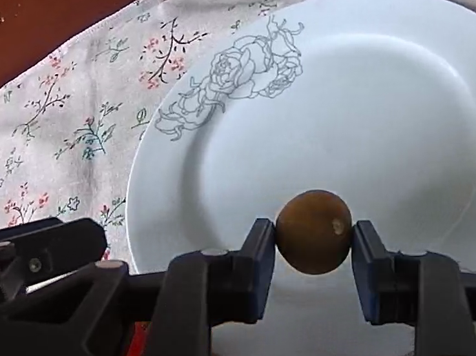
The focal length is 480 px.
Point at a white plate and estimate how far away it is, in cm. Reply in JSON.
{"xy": [397, 102], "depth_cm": 22.7}
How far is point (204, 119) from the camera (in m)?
0.26
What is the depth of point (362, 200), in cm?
20.1
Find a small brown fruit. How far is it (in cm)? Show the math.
Position in the image: (314, 221)
Opposite edges: (313, 190), (313, 274)
Apparent size = 274 - 190 = 84 px
Actual size ≈ 2.5 cm
Depth = focal length * actual size / apparent size = 480 * 2.5 / 84 = 14.3 cm
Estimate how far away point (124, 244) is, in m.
0.23
